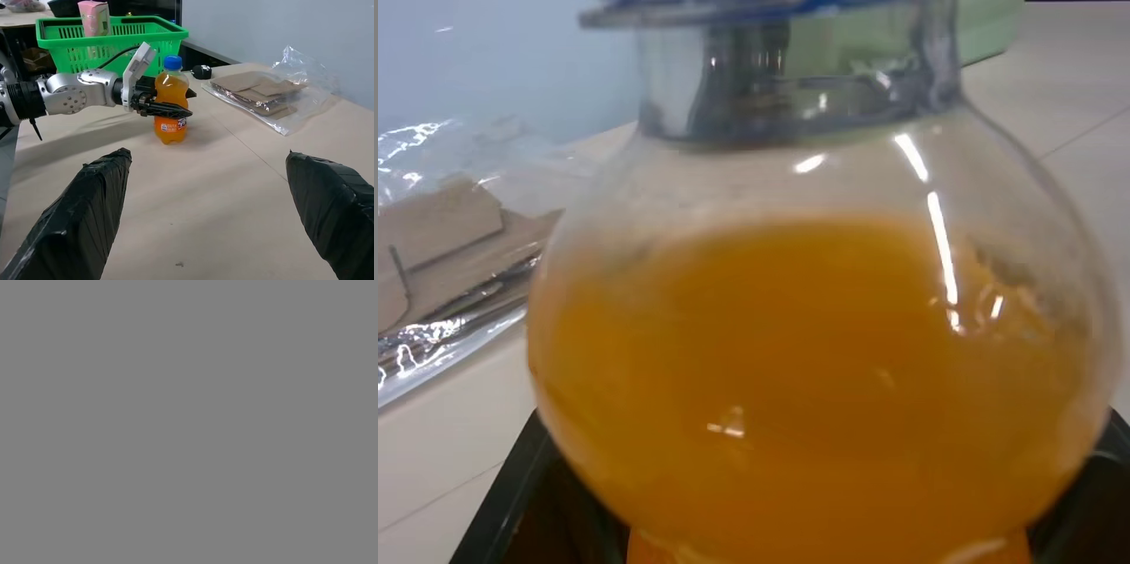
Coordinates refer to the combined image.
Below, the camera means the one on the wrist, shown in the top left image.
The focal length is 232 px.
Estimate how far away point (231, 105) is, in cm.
55.6
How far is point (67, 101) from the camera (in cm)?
36.6
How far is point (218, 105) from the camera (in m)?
0.561
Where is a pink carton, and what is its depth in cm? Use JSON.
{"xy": [93, 17], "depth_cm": 59.9}
